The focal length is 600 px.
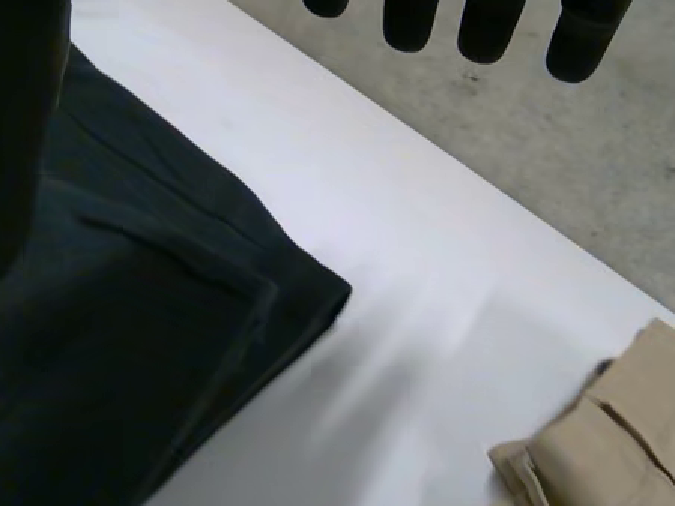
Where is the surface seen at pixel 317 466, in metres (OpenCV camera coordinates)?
(-0.008, 0.086, 0.240)

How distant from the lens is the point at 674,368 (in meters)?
0.323

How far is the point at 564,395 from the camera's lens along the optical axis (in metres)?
0.373

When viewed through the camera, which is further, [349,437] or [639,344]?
[639,344]

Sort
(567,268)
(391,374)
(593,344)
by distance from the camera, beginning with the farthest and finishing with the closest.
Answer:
(567,268) > (593,344) > (391,374)

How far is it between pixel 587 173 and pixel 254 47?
352 millimetres

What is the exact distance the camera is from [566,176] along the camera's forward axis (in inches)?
23.38

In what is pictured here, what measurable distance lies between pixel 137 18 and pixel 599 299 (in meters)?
0.470

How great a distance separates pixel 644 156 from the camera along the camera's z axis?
558 mm

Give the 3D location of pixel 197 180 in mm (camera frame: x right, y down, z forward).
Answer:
(-80, -41, 335)

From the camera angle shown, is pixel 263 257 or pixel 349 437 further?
pixel 263 257

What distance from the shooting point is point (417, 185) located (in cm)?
51.8

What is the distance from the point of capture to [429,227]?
464mm

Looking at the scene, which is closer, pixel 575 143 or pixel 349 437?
pixel 349 437

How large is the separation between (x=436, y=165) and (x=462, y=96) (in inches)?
3.28

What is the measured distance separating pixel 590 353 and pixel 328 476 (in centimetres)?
26.9

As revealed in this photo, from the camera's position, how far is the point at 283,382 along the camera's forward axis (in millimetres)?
266

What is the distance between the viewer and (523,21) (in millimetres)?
561

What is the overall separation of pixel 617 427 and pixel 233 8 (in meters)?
0.595

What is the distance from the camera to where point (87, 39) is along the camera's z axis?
16.69 inches

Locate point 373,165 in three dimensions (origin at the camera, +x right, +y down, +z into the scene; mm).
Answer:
(30, -74, 506)

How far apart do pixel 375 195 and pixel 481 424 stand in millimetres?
204

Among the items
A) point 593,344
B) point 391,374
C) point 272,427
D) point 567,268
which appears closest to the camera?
point 272,427
